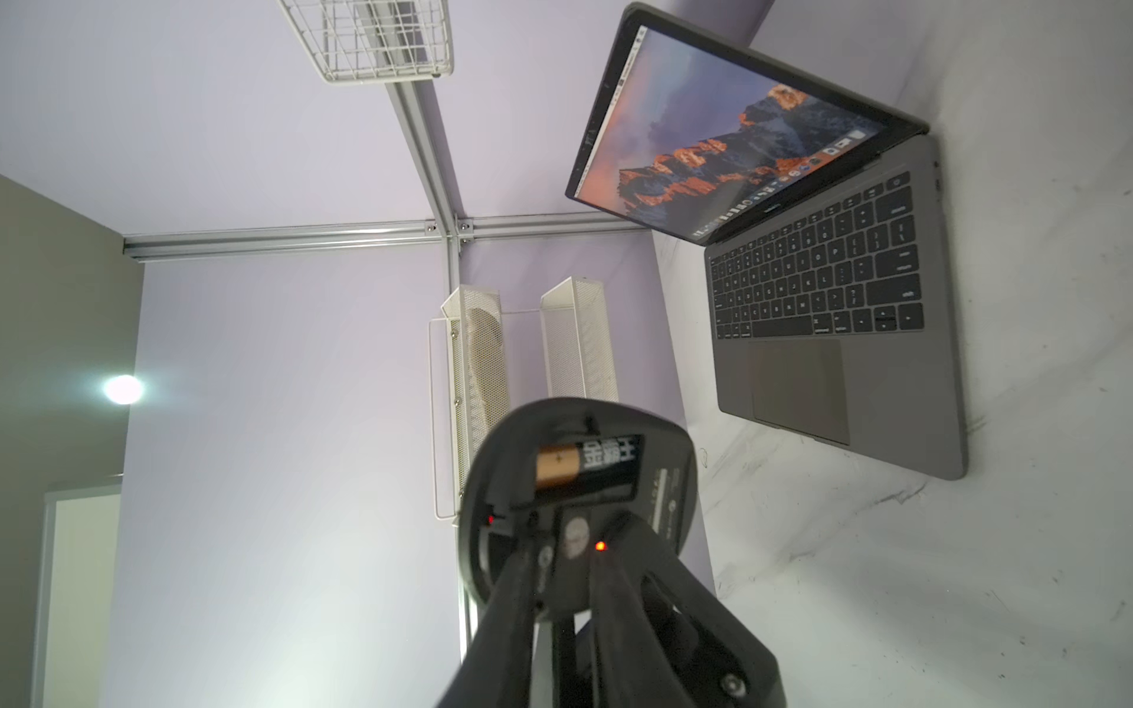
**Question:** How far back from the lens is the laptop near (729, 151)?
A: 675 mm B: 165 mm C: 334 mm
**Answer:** C

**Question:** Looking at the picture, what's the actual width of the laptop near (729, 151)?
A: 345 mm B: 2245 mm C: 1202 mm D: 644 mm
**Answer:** A

